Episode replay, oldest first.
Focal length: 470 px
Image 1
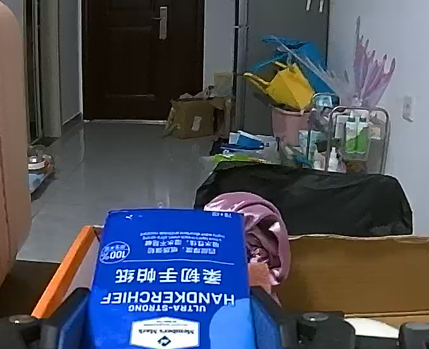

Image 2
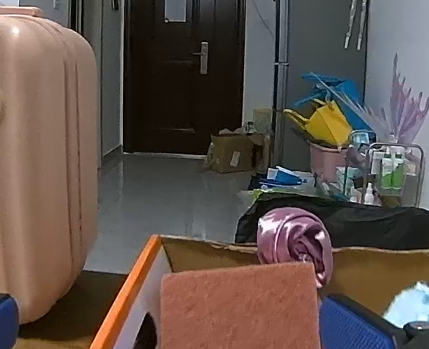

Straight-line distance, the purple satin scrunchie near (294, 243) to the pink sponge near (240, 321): 0.07 m.
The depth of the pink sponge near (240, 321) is 0.28 m.
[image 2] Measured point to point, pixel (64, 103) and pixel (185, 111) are 4.42 m apart.
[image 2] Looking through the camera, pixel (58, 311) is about 0.37 m away.
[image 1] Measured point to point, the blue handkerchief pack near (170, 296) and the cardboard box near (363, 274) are 0.23 m apart.
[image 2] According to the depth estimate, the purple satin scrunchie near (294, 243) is 0.32 m from the camera.
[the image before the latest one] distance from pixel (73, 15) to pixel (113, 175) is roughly 2.01 m
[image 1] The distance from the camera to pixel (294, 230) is 1.07 m.
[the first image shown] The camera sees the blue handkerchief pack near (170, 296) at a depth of 0.14 m.
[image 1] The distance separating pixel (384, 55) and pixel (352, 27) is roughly 0.50 m.
